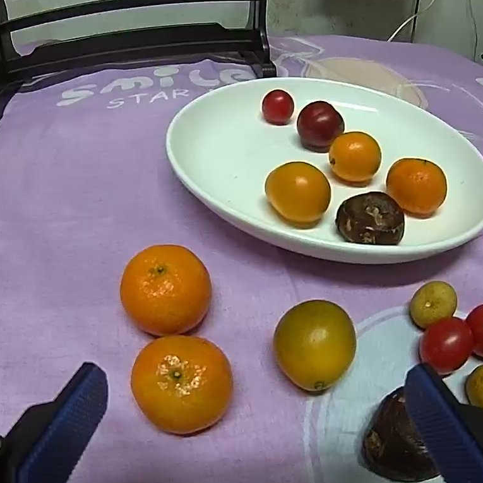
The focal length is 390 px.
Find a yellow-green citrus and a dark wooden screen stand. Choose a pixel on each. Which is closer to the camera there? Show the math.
Yellow-green citrus: at (315, 346), depth ≈ 15.9 cm
Dark wooden screen stand: at (122, 46), depth ≈ 41.8 cm
Depths: 15.9 < 41.8
Answer: yellow-green citrus
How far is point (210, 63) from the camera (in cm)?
45.6
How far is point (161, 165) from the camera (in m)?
0.295
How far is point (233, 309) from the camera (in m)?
0.205
